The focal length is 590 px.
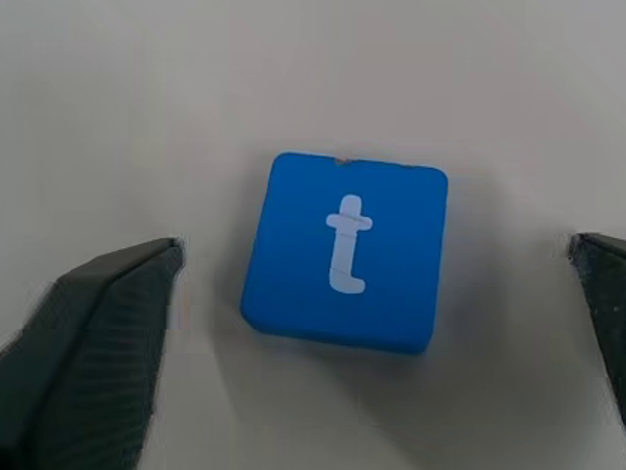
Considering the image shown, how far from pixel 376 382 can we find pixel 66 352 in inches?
2.14

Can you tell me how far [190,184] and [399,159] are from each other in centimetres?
4.1

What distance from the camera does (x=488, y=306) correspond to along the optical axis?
0.104m

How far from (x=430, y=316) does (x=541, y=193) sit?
35 millimetres

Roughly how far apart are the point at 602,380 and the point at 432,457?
3.1 centimetres

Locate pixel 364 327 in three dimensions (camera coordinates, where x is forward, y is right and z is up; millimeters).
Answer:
(93, 8, -14)

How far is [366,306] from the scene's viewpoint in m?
0.094

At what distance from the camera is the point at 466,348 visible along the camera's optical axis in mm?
102

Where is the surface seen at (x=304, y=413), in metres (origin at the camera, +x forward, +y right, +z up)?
(0.101, -0.001, -0.030)

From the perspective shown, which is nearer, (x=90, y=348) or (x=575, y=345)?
(x=90, y=348)

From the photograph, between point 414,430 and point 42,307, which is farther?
point 414,430

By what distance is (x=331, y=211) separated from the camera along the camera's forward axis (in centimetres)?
10.1

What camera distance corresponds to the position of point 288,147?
119 mm

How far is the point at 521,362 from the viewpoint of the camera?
9.9 centimetres

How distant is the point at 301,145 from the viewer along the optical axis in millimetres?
118

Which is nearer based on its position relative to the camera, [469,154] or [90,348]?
[90,348]

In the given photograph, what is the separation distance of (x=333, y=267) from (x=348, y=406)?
0.024 metres

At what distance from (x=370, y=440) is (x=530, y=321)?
34mm

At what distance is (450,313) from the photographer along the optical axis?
10.5cm

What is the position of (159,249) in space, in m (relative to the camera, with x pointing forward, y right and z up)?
(0.089, -0.023, -0.002)

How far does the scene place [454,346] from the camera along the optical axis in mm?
102
